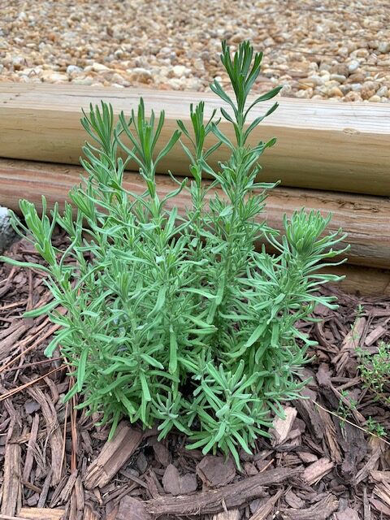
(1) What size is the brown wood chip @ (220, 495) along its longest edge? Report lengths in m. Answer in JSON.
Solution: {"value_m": 0.099}
